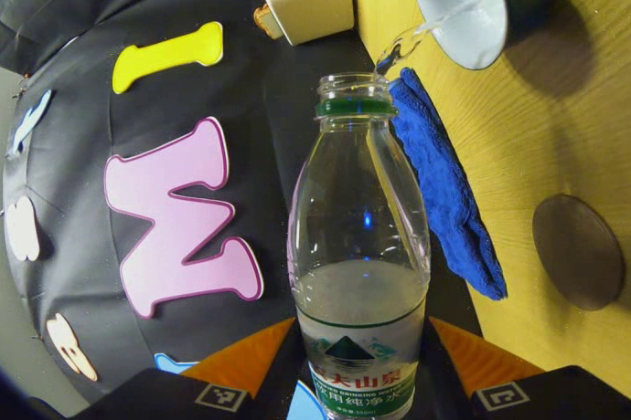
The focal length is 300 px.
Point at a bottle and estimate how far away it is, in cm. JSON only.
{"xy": [359, 243], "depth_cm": 9.7}
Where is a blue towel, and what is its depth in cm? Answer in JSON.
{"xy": [453, 213], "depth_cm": 33.8}
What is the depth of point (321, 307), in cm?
10.0
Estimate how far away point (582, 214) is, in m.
0.133
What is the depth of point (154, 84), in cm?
49.4
